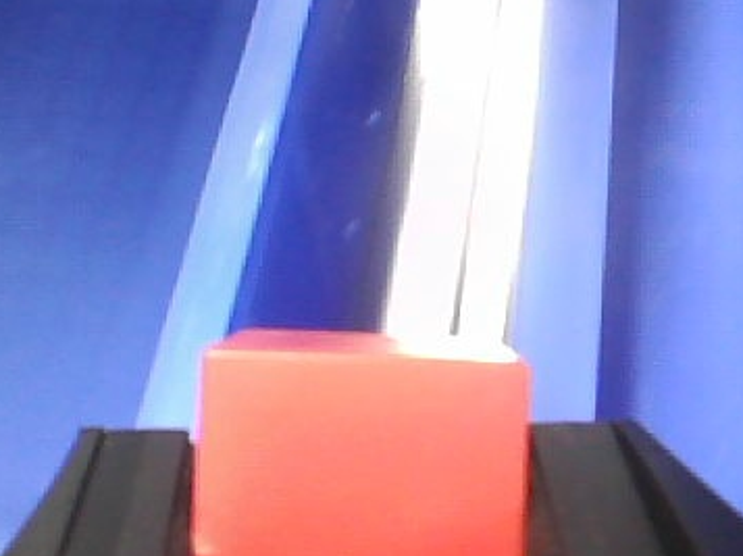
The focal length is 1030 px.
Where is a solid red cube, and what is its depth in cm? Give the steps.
Pixel: (361, 488)
Edge pixels: (194, 506), (522, 515)
Size in pixels = √((522 - 194)² + (515 - 506)²) = 328 px
Actual size ≈ 3.2 cm
Depth = focal length × actual size / size in pixels = 1030 × 3.2 / 328 = 10.0 cm
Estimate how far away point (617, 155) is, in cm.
44.3
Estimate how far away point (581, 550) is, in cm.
8.8
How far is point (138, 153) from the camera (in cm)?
46.8
